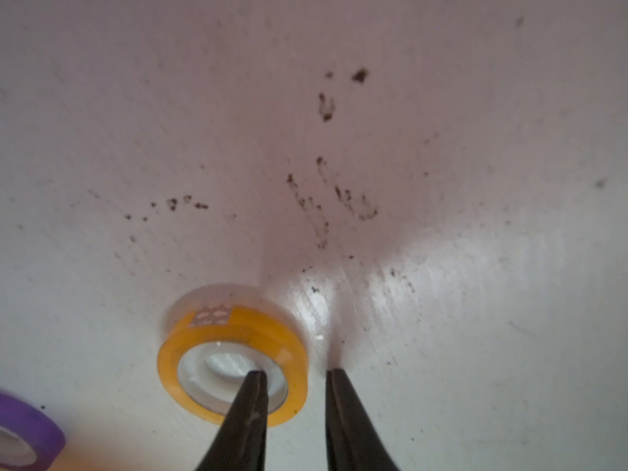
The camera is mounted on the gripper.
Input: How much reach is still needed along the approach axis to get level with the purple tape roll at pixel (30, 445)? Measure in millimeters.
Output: 9mm.
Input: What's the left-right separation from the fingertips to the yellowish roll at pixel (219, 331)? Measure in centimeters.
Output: 2.7cm left.
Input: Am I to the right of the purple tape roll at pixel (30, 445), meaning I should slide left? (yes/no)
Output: Yes.
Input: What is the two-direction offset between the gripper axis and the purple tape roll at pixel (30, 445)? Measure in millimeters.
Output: 135mm left; 56mm down.
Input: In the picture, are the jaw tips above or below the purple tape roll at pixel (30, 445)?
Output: Above.
